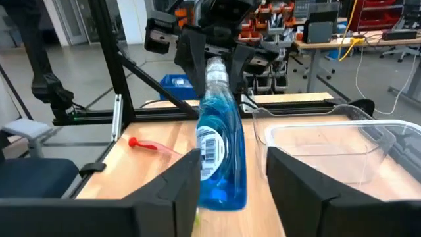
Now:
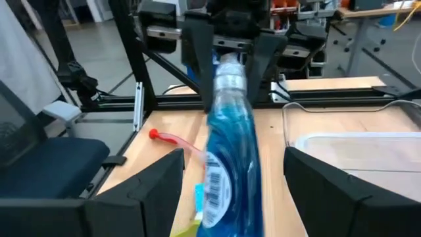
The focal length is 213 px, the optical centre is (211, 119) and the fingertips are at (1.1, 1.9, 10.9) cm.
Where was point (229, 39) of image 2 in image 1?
[213, 47]
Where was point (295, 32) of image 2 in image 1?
[259, 47]
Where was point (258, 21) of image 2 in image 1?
[234, 36]
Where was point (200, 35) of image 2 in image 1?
[194, 40]
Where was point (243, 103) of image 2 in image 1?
[228, 91]
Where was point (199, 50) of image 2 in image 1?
[194, 51]
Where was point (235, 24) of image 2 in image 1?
[220, 36]
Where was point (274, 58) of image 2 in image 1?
[245, 64]
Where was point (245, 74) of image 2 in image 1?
[227, 73]
